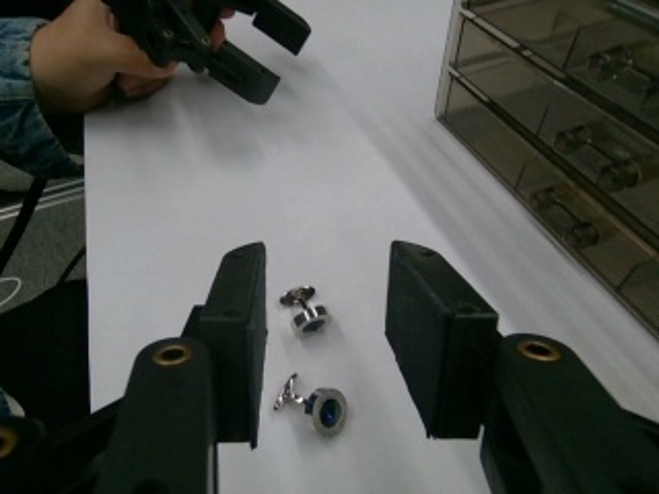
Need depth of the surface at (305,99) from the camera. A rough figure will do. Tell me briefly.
32 cm or so.

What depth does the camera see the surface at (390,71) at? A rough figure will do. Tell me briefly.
About 34 cm from the camera.

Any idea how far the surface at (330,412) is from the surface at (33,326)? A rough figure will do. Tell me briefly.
26 cm or so.

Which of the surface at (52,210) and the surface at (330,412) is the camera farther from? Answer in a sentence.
The farther one is the surface at (52,210).

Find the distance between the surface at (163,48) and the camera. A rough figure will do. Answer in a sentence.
It's about 24 cm away.

